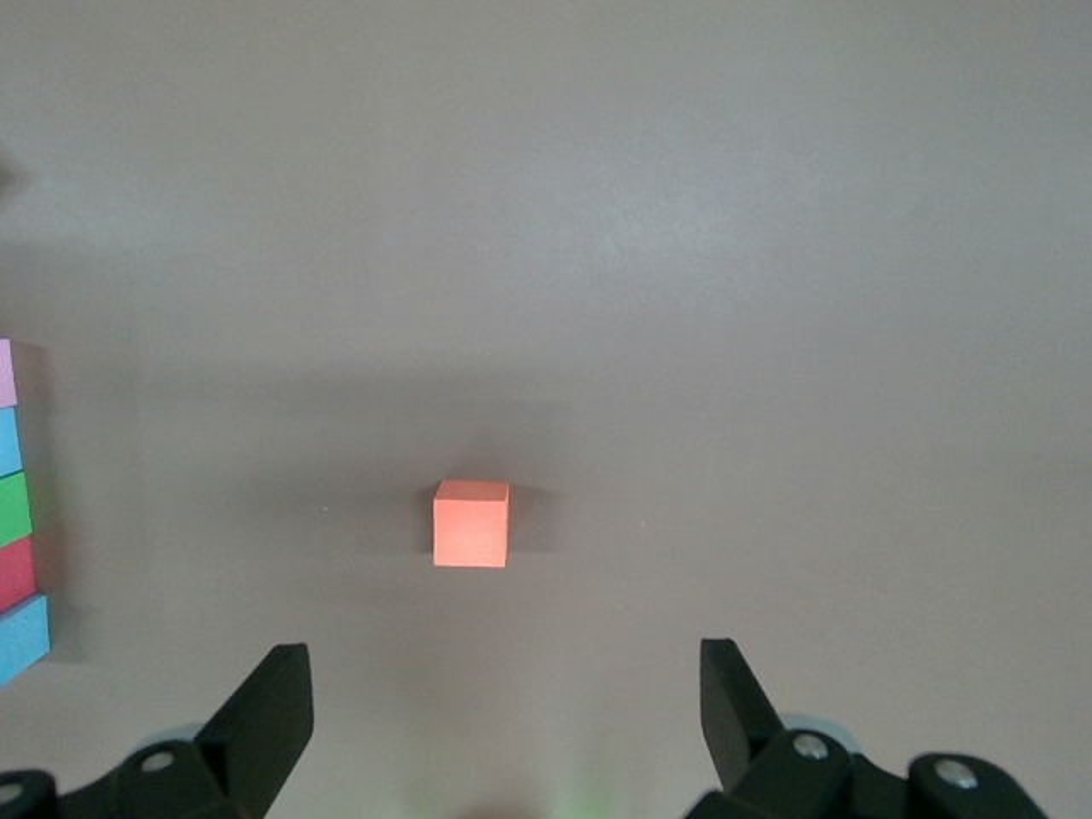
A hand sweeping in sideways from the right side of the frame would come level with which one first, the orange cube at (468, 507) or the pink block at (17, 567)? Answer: the orange cube
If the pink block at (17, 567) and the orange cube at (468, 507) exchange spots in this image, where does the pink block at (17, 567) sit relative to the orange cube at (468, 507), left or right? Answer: right
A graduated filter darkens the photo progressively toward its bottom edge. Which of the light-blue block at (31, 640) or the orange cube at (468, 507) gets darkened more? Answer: the light-blue block
